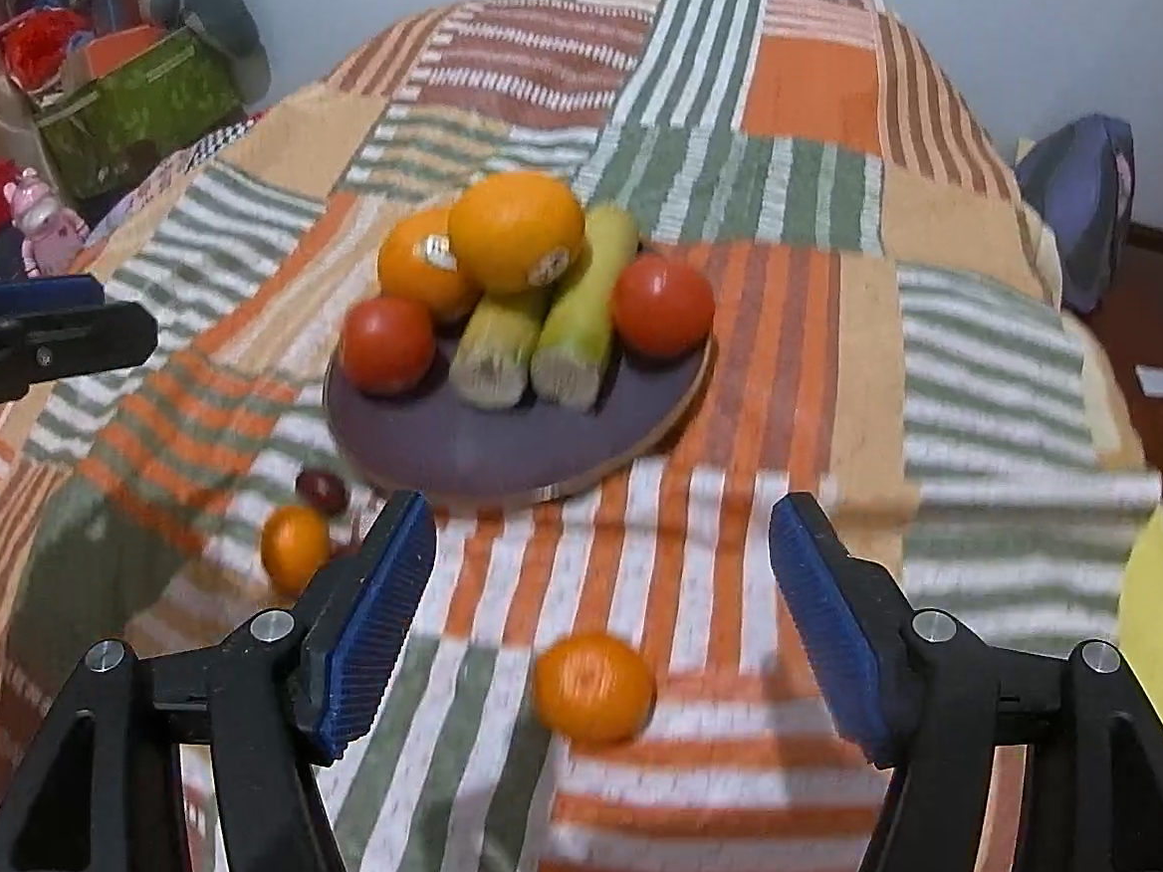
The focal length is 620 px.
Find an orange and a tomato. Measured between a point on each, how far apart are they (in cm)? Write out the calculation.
Orange: pixel (591, 679), depth ≈ 16.3 cm
Tomato: pixel (663, 307), depth ≈ 26.3 cm
Offset in the image plane ≈ 11.9 cm
Depth offset = 26.3 - 16.3 = 10.0 cm
Straight-line distance = sqrt(offset in the image plane^2 + depth offset^2) = sqrt(11.9^2 + 10.0^2) = 15.5 cm
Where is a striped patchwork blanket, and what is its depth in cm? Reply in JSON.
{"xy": [906, 369], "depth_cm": 27.4}
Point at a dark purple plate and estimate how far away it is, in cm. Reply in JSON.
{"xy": [453, 450], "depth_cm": 27.0}
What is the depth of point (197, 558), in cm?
22.7
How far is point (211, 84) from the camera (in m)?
1.31
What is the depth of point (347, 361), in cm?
27.9
